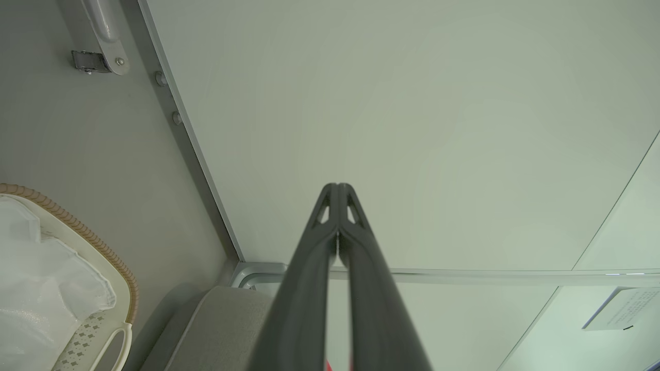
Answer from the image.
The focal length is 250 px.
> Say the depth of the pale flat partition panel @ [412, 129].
0.579 metres
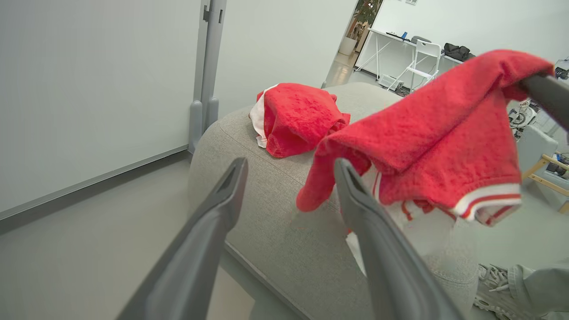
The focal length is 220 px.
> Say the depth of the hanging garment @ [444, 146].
0.139 metres
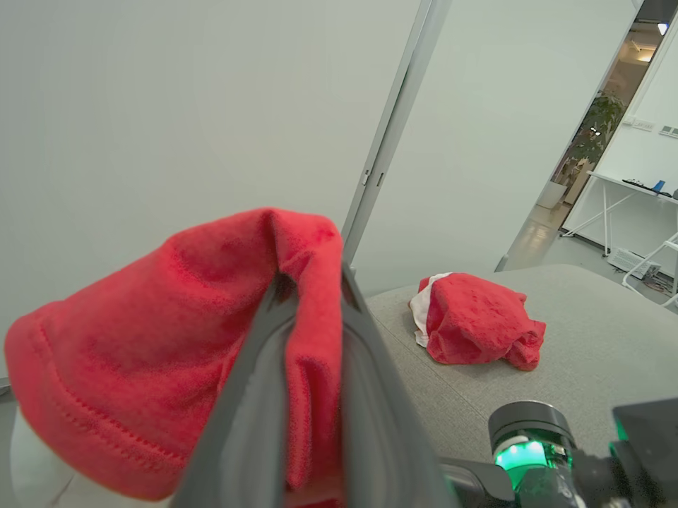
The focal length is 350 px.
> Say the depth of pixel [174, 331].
0.095 metres
